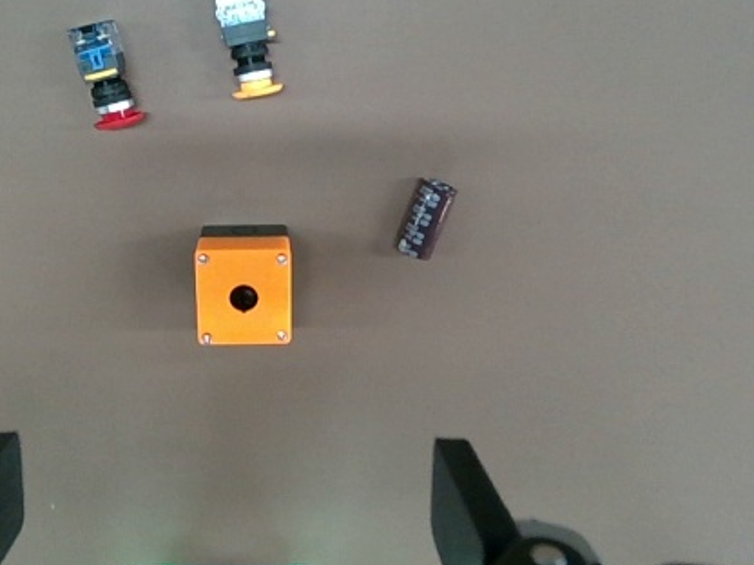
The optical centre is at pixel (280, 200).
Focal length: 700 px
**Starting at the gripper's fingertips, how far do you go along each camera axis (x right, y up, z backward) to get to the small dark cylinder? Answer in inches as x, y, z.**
5.1, 1.8, -15.7

